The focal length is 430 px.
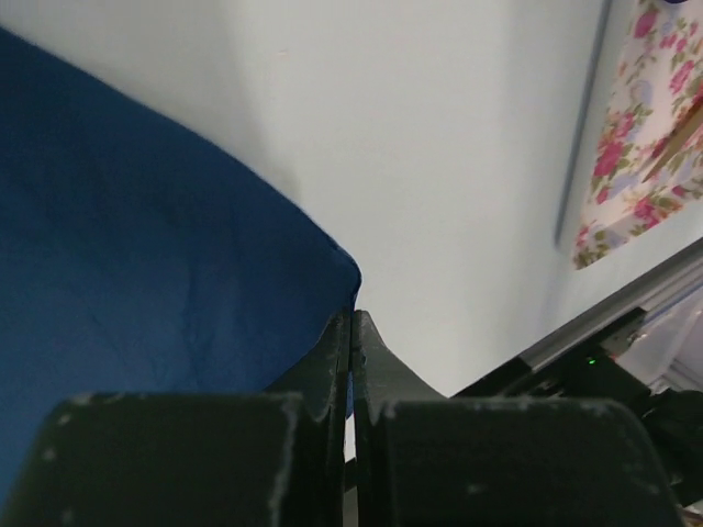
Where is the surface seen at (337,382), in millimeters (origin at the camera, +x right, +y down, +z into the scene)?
(-3, 23, 85)

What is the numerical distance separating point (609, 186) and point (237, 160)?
0.263 meters

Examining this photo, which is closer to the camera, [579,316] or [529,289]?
[529,289]

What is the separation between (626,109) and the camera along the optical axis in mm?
260

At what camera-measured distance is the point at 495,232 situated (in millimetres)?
265

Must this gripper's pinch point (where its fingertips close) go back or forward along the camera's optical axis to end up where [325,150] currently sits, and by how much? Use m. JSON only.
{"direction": "forward", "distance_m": 0.026}

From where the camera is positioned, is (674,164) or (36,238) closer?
(36,238)

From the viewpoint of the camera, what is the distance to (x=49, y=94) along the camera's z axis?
120 mm

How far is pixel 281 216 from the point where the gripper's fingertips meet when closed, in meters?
0.053

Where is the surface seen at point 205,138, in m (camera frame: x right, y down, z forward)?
(-0.052, -0.044, 0.148)

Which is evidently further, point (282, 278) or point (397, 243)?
point (397, 243)

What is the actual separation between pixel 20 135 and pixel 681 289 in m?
0.629

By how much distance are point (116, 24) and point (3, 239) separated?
0.076 meters

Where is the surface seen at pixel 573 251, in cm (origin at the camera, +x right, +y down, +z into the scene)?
(15.6, -1.1, 30.5)

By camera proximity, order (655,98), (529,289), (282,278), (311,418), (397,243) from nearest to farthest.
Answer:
(311,418), (282,278), (397,243), (655,98), (529,289)

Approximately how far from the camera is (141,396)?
34 millimetres

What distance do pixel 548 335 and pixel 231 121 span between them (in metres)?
0.351

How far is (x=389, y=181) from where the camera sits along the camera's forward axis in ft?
0.659

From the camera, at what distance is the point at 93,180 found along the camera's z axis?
0.455 feet

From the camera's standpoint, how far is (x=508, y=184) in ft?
0.807

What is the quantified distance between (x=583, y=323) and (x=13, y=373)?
45.6 centimetres

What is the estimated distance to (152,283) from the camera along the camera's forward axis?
0.168 metres

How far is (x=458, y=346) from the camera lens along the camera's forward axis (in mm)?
319

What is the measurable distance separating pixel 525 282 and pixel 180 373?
0.243 m

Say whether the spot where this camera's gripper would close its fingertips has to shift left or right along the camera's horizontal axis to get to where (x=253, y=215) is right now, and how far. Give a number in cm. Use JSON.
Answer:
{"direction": "left", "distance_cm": 3.8}

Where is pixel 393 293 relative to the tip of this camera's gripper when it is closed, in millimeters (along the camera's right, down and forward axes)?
(24, -2, 98)

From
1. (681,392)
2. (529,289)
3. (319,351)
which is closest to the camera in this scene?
(319,351)
